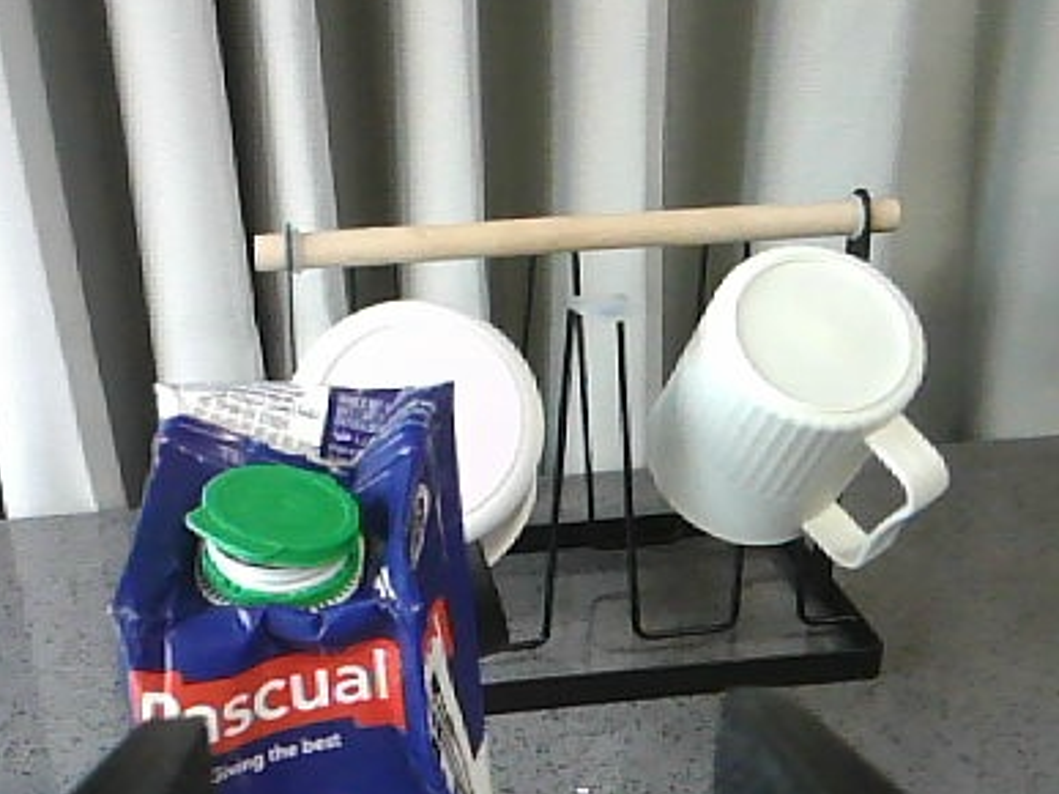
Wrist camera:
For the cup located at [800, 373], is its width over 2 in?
yes

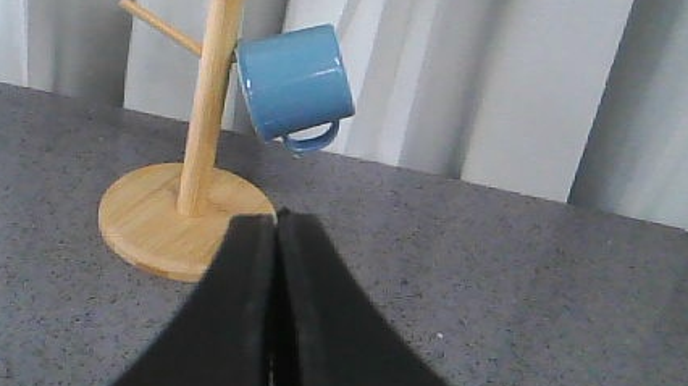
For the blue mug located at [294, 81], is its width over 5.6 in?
no

